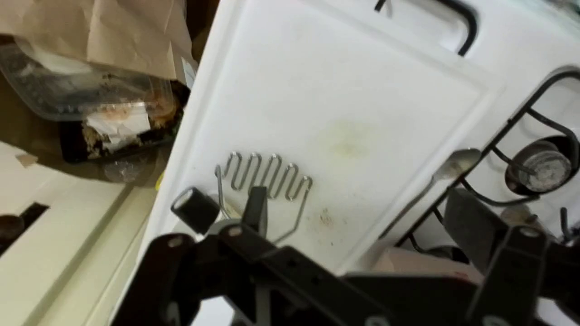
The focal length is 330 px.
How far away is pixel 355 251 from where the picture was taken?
46.2cm

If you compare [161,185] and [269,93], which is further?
[161,185]

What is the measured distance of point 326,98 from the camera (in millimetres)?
344

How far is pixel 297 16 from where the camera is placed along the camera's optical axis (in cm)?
30.5

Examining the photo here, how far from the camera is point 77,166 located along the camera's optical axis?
22.62 inches

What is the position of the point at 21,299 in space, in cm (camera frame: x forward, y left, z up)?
(47.1, 38.4, -19.2)

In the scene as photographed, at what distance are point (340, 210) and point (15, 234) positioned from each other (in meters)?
0.603

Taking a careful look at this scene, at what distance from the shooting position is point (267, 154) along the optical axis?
378 millimetres

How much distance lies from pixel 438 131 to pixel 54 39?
0.467 metres

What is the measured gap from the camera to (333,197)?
413mm

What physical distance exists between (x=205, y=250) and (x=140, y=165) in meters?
0.584

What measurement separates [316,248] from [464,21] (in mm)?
325

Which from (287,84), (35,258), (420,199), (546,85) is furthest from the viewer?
(35,258)

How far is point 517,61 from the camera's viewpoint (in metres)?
0.367

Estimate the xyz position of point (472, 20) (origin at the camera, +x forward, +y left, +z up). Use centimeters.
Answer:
(34.6, -18.7, 15.0)

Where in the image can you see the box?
[424,264]

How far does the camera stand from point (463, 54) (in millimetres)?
363

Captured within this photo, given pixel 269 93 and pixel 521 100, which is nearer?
pixel 269 93
